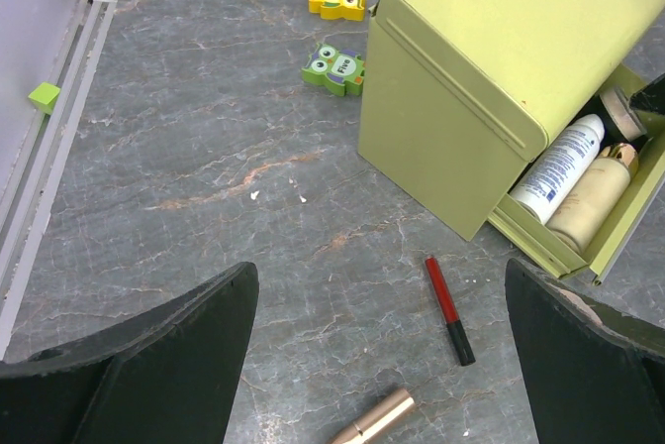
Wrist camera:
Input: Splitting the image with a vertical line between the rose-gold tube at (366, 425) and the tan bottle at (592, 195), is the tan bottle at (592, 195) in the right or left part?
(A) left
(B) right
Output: B
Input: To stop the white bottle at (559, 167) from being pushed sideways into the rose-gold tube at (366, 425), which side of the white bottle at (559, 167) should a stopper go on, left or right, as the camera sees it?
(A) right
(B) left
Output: B
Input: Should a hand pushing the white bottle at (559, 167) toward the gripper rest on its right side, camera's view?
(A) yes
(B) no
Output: A
